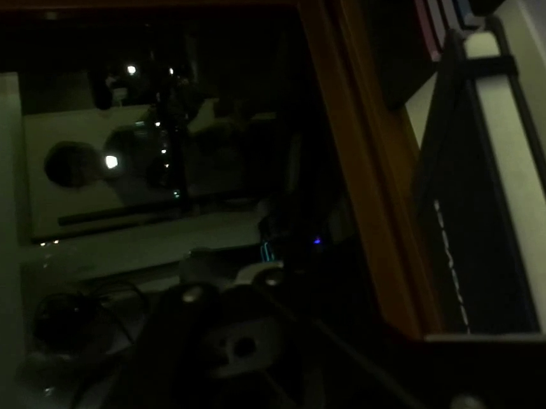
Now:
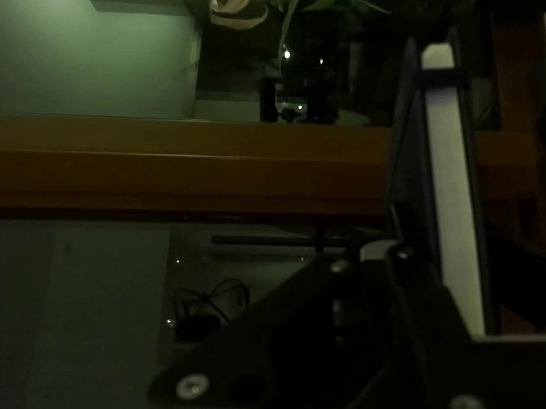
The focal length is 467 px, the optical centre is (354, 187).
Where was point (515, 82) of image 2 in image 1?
out of view
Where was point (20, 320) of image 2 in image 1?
out of view
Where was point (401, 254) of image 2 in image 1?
on the gripper
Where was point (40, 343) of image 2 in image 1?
out of view
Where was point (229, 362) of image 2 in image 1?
on the gripper
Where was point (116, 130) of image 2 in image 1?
out of view
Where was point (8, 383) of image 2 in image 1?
out of view
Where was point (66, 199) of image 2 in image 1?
out of view
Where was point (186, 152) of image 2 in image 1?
out of view
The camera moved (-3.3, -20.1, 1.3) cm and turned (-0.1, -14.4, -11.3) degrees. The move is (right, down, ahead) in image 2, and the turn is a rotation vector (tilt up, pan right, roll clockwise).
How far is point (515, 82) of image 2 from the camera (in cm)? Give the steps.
Match in image 1: out of view, so can't triangulate
Depth ≈ 41.1 cm
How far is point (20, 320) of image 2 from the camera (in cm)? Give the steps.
Match in image 1: out of view, so can't triangulate
Depth ≈ 305.7 cm
